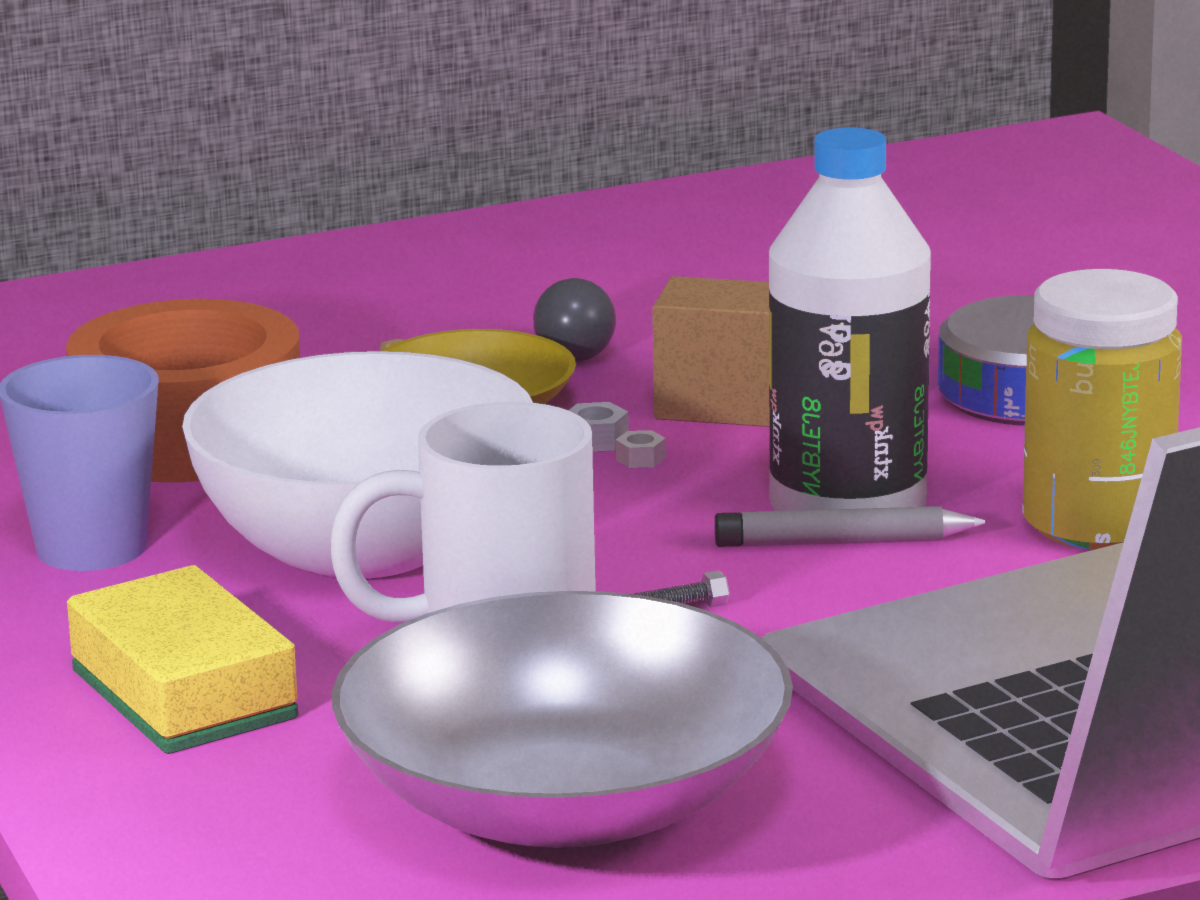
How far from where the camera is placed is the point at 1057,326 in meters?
1.545

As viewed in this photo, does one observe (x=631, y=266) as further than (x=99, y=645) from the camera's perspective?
Yes

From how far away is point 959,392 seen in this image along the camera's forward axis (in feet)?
5.619

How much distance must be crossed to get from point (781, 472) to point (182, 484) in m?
0.269

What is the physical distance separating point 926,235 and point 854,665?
0.534 m

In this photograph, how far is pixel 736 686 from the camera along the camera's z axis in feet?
4.603

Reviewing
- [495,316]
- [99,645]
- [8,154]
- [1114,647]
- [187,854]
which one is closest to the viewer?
[1114,647]

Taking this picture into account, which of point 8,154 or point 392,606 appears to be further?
point 8,154

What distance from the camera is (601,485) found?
165.1 centimetres

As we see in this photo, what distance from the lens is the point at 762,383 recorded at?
66.95 inches

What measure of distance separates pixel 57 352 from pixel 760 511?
392 millimetres

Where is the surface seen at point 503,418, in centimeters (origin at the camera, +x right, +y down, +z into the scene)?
(-3.9, -1.3, 149.5)

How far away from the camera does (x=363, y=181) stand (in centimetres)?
205.3

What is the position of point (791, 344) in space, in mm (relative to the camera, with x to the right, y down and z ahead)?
(81, -45, 1579)

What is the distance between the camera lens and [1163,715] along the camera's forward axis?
4.214 feet

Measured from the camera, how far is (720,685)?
141.0cm

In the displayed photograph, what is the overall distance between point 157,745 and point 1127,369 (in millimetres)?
428
